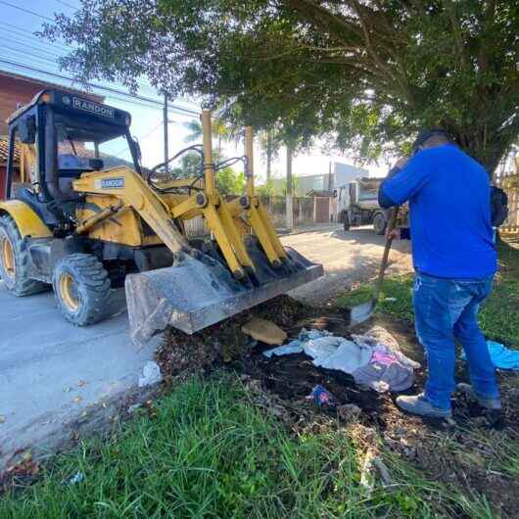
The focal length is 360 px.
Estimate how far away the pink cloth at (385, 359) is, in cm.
295.7
